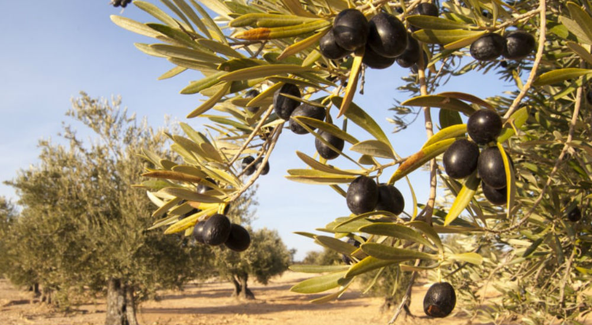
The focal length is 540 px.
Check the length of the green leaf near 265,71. around 0.050m
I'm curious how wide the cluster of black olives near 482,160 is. around 0.032m
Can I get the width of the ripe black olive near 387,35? around 0.022m
